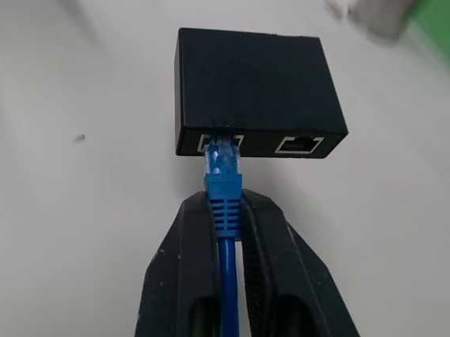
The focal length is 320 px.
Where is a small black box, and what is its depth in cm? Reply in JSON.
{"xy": [255, 90], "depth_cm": 10.5}
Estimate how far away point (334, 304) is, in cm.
6.0
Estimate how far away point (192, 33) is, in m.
0.112
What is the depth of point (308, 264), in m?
0.066
